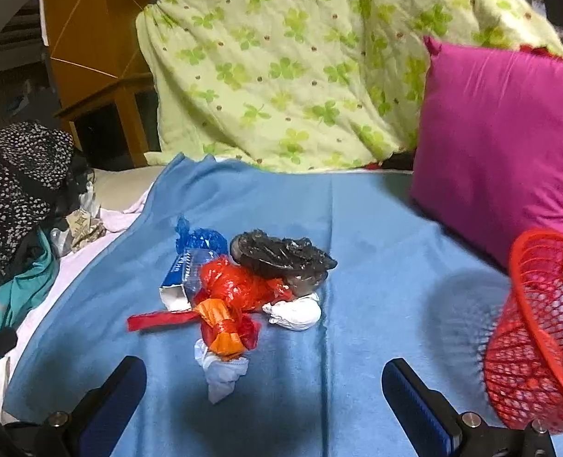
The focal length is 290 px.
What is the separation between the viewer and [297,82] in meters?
0.962

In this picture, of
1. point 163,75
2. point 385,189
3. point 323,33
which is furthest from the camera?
point 163,75

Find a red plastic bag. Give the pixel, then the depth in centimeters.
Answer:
(234,291), 31.5 centimeters

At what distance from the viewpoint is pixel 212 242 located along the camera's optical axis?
1.445 feet

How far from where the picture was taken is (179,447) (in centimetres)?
20.8

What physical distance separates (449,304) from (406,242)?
15.9cm

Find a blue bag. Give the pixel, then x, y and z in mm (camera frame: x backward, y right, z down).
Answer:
(197,240), at (-438, -133, 18)

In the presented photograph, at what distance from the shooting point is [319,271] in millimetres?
300

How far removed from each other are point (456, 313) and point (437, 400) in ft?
1.035

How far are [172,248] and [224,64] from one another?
78.6 centimetres

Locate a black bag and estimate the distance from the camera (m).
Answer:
[280, 256], 0.308 m

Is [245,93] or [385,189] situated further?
[245,93]

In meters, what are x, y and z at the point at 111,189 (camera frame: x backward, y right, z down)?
(-0.947, -0.644, -0.172)

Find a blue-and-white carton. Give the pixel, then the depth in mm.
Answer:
[176,279], 364 mm

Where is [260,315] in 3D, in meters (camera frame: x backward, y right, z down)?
(-0.346, -0.026, 0.109)

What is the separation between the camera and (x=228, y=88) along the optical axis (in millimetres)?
995

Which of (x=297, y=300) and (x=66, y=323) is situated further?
(x=66, y=323)

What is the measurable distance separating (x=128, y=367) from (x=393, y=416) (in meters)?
0.246

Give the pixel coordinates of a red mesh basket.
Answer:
(557,337)

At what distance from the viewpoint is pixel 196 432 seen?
223mm

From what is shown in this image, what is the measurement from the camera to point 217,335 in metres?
0.280

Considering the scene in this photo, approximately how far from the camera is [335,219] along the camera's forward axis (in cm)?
58.9

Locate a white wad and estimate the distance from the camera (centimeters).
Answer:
[296, 314], 29.5 centimeters
